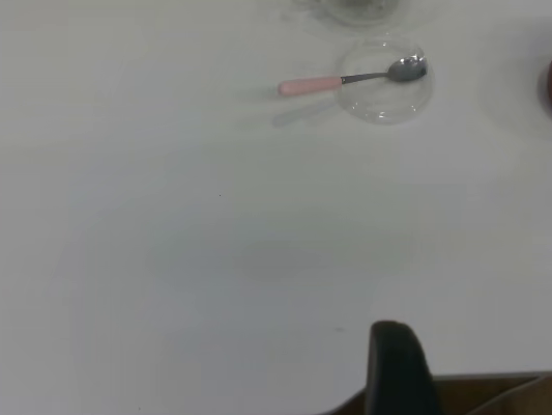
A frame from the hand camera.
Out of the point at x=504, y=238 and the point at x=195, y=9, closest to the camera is the point at x=504, y=238.
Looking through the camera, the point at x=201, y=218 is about 51.3 centimetres away.
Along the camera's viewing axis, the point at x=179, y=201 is 52.0 centimetres out.
